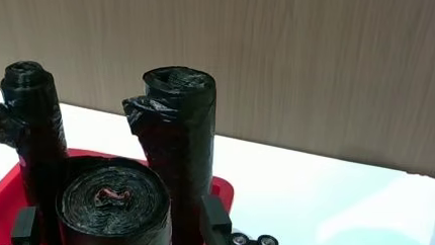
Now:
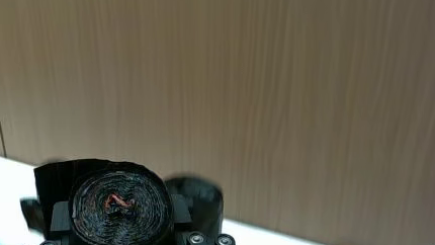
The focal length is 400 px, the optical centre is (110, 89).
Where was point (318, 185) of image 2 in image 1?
[323, 92]
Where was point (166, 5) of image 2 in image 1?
out of view
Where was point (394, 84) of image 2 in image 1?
out of view
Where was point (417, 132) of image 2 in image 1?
out of view
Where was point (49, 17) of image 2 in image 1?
out of view
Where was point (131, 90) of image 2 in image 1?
out of view
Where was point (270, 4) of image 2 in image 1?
out of view
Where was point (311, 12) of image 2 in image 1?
out of view
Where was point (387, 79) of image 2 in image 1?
out of view
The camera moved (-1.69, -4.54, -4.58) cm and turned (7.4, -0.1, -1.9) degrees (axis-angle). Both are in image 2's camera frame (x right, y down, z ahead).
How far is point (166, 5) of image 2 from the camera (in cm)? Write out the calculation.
Same point in image 1: out of view, so can't triangulate
Depth ≈ 45.3 cm
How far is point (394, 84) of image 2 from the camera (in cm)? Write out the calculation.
Same point in image 1: out of view, so can't triangulate
Depth ≈ 36.4 cm
